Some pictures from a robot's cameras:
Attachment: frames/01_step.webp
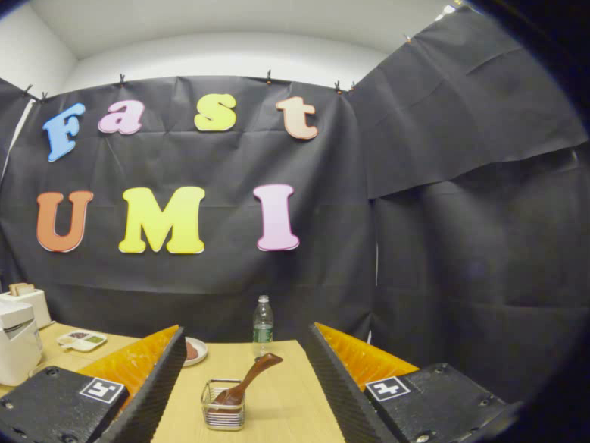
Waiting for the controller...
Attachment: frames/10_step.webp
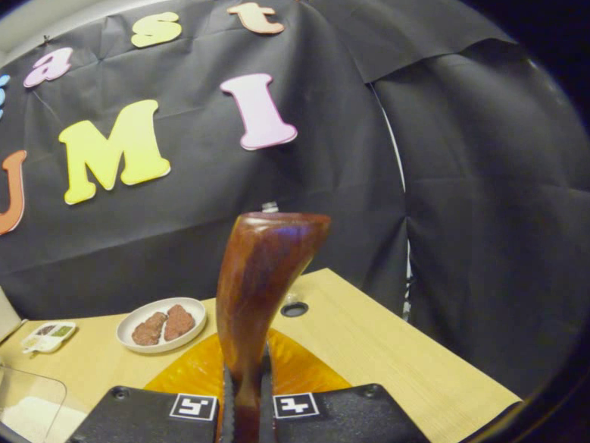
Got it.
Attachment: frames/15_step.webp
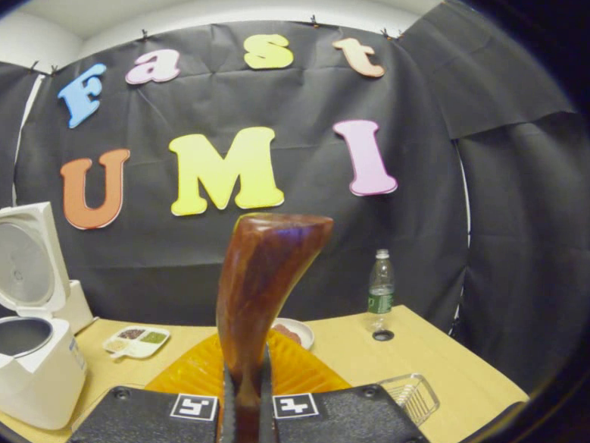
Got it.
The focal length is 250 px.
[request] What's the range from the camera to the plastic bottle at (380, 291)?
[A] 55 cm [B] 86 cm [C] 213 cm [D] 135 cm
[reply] [A]
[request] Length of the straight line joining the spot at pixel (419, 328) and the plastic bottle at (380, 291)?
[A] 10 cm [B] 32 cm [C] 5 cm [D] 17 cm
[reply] [D]
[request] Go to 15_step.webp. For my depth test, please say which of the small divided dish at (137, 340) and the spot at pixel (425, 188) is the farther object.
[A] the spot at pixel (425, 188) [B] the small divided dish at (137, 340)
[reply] [A]
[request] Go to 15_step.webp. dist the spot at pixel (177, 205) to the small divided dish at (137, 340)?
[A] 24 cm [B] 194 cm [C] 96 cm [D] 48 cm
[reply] [D]
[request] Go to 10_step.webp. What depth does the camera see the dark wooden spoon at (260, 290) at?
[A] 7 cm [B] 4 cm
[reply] [A]
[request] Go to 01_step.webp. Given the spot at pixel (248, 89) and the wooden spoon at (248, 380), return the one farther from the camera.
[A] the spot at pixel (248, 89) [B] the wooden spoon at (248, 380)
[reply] [A]
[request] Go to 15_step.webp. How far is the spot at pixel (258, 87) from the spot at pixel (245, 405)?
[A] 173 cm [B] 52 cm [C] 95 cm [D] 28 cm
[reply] [C]
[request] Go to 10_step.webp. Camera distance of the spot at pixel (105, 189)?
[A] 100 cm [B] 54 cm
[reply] [B]
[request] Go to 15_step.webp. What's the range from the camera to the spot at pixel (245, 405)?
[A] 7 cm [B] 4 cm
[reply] [A]
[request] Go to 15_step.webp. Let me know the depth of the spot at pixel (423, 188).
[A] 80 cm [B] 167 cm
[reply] [A]
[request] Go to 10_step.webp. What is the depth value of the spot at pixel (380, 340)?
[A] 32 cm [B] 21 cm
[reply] [A]
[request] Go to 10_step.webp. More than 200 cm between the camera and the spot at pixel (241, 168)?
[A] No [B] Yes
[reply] [A]
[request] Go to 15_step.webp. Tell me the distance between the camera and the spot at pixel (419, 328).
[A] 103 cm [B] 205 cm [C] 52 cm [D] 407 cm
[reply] [C]
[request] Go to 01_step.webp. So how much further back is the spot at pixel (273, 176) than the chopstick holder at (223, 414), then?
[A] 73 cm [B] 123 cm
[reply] [A]
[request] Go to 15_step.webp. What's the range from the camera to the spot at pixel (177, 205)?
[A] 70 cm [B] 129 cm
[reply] [A]
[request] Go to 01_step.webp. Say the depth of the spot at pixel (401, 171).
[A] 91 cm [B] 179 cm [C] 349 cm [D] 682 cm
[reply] [A]
